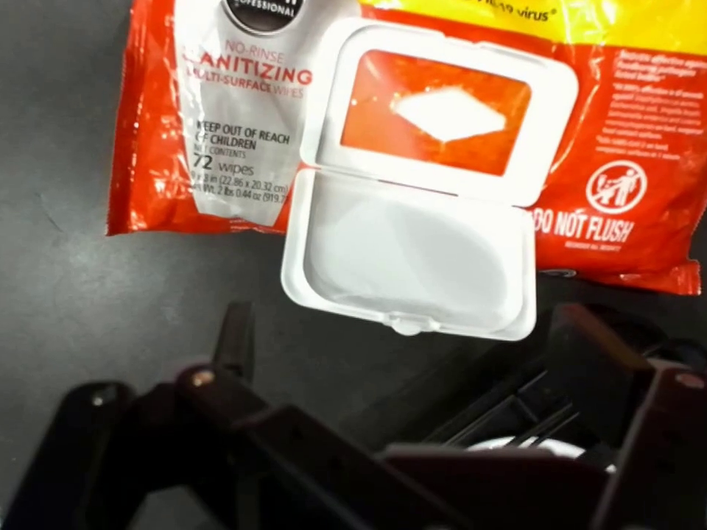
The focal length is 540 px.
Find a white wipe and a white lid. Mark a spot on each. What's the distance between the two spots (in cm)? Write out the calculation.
White wipe: at (442, 111), depth ~ 23.2 cm
White lid: at (409, 256), depth ~ 23.1 cm
Offset in the image plane ~ 6.4 cm
Depth offset = 23.2 - 23.1 = 0.1 cm
Total distance = sqrt(offset in the image plane**2 + depth offset**2) = sqrt(6.4**2 + 0.1**2) = 6.4 cm
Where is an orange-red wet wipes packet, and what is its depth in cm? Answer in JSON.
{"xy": [668, 59], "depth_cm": 21.9}
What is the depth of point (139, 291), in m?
0.293
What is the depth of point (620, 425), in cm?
12.8
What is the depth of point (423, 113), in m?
0.232
